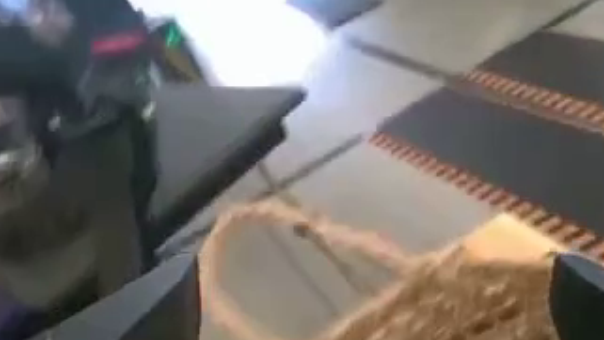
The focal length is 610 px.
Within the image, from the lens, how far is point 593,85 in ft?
7.57

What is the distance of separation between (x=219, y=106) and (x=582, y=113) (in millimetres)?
1684

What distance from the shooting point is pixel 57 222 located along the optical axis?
2.467 ft

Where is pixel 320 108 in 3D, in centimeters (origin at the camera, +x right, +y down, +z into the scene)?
(10.1, -31.9, 315.1)

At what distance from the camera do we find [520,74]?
2601 mm

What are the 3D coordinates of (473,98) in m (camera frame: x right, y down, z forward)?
(0.736, -0.305, 2.585)

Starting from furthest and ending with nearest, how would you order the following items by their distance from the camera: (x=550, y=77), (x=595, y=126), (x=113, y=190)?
(x=550, y=77)
(x=595, y=126)
(x=113, y=190)

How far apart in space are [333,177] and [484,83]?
2.595ft

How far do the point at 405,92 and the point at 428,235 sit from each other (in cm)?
109.8

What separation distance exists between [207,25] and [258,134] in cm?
404.9

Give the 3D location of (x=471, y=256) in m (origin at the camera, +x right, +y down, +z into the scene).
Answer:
(0.099, 0.051, 0.351)

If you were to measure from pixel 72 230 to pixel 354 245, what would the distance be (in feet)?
1.63

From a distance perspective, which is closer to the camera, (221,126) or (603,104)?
(221,126)

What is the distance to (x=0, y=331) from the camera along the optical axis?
76.7 cm

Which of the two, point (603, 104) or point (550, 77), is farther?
point (550, 77)

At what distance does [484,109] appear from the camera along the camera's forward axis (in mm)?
2473

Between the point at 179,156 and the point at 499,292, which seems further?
the point at 179,156

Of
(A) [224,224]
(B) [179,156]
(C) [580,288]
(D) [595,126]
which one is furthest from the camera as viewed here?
(D) [595,126]

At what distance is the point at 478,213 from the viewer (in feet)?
6.44

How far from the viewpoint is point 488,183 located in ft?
6.82

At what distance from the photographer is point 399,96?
2.89 metres

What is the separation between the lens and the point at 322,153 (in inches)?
107.72

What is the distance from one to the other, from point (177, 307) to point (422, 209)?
81.19 inches
